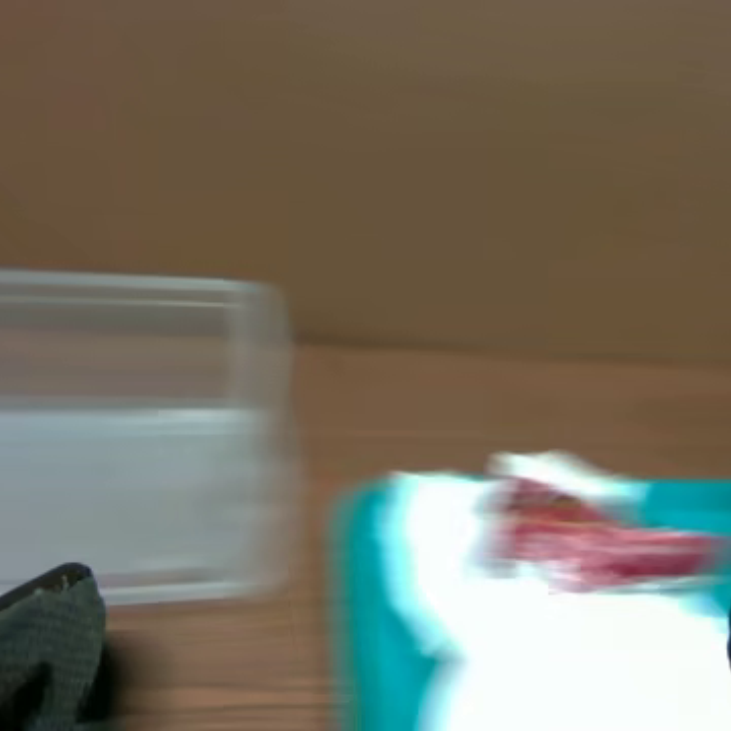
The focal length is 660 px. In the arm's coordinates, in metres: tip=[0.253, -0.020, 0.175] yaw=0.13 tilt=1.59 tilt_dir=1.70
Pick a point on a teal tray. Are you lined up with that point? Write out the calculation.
Teal tray: at (384, 669)
Going straight down, the gripper lands: below the picture
Offset right in the picture ≈ 0.010 m
Offset up in the picture ≈ 0.142 m
Picture right, in the arm's axes = (cos(yaw), sin(yaw)) = (cos(0.13), sin(0.13)) = (0.992, 0.130)
Picture up, in the arm's axes = (-sin(yaw), cos(yaw)) = (-0.130, 0.992)
Move = offset right × picture right + offset up × picture up = 0.010 × (0.992, 0.130) + 0.142 × (-0.130, 0.992) = (-0.009, 0.142) m
Goal = tip + move = (0.253, -0.020) + (-0.009, 0.142) = (0.244, 0.122) m
Distance to move = √((-0.009)² + 0.142²) = 0.142 m
Lined up (within 0.02 m)? 0.142 ≥ 0.02, so no
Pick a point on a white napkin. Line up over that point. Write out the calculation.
White napkin: at (565, 660)
Going straight down, the gripper lands: below the picture
Offset right in the picture ≈ 0.094 m
Offset up in the picture ≈ 0.146 m
Picture right, in the arm's axes = (cos(yaw), sin(yaw)) = (cos(0.13), sin(0.13)) = (0.992, 0.130)
Picture up, in the arm's axes = (-sin(yaw), cos(yaw)) = (-0.130, 0.992)
Move = offset right × picture right + offset up × picture up = 0.094 × (0.992, 0.130) + 0.146 × (-0.130, 0.992) = (0.074, 0.157) m
Goal = tip + move = (0.253, -0.020) + (0.074, 0.157) = (0.327, 0.137) m
Distance to move = √(0.074² + 0.157²) = 0.174 m
Lined up before the move (within 0.02 m)? 0.174 ≥ 0.02, so no
